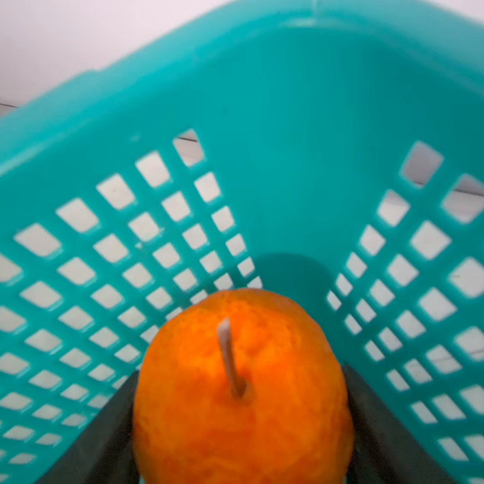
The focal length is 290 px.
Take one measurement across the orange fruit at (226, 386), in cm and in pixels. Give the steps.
Actual size ≈ 5.4 cm
Opposite edges: (137, 386), (345, 386)
Size in pixels = 345 − 137 = 208 px
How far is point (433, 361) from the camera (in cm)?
8.4
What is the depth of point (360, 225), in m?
0.09
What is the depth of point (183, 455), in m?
0.06
